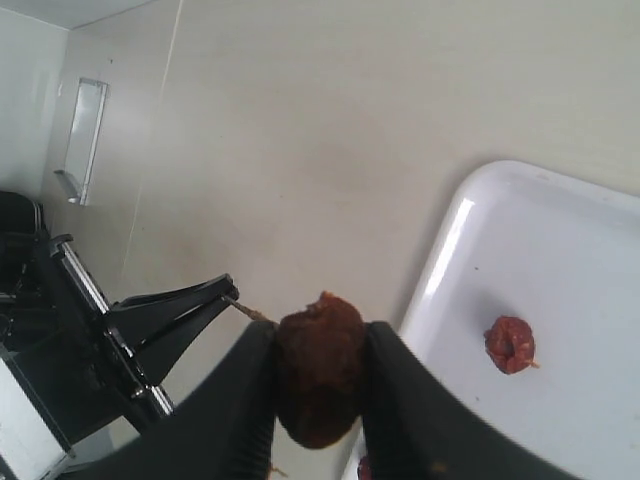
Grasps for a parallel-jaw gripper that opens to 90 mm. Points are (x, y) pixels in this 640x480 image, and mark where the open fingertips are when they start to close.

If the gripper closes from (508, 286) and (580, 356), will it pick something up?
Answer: No

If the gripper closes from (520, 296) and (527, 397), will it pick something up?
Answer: Yes

